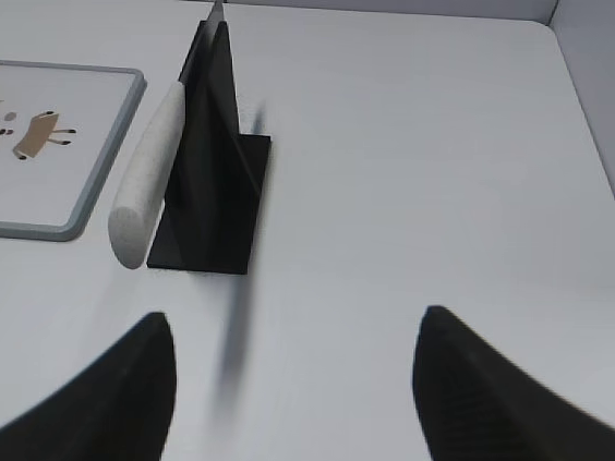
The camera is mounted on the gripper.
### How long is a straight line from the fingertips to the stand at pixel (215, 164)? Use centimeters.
30.1

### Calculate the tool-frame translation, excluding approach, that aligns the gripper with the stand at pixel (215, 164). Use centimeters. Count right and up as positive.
-5.7, -4.0

